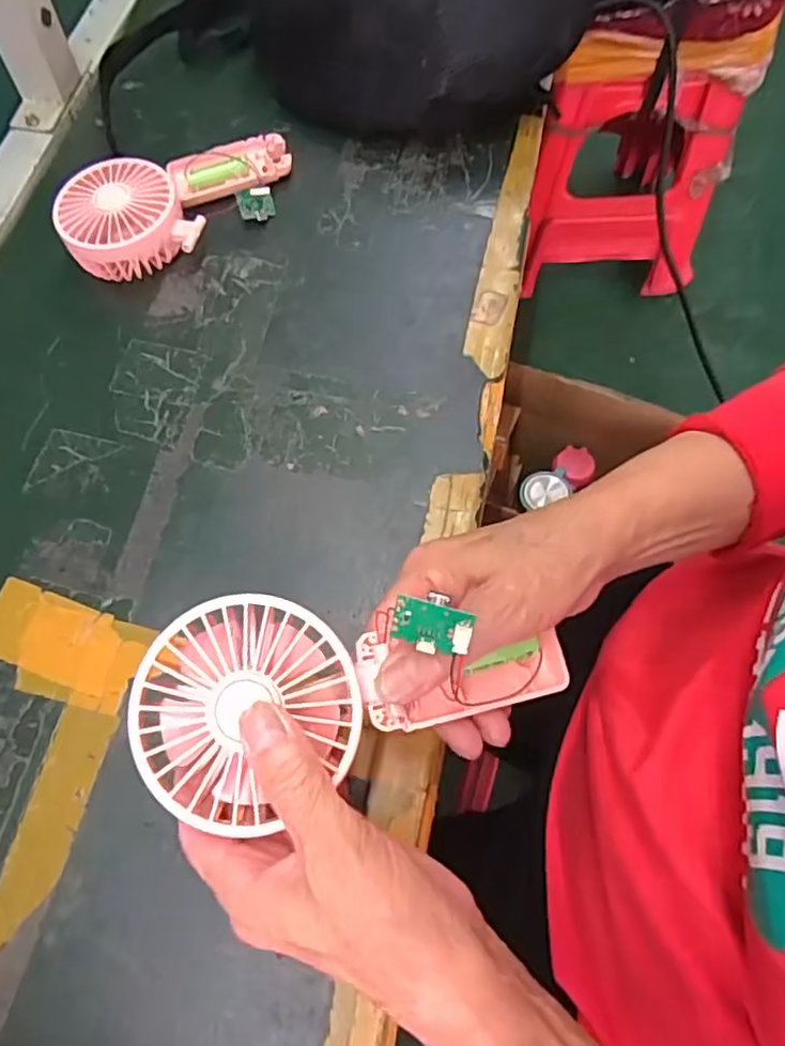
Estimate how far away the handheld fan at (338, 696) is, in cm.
25.7
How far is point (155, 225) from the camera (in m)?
0.467
